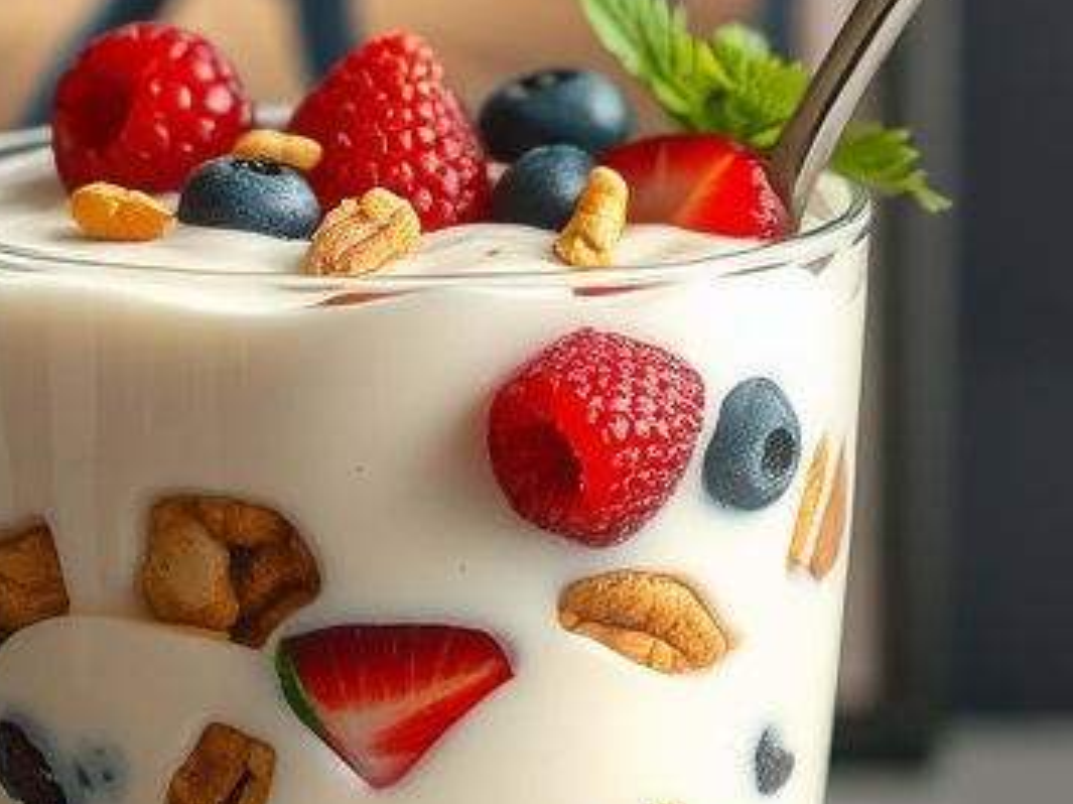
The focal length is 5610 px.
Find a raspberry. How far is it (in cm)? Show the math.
Position in the image: (593, 433)
Endpoints: (515, 503), (684, 358)
Span in pixels = sqrt((684 - 515)**2 + (503 - 358)**2) = 223 px
True span ~ 1.8 cm
Distance from the camera = focal length * true span / span in pixels = 5610 * 1.8 / 223 = 45.3 cm
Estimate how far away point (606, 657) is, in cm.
47.1
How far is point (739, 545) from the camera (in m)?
0.477
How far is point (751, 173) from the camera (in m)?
0.489
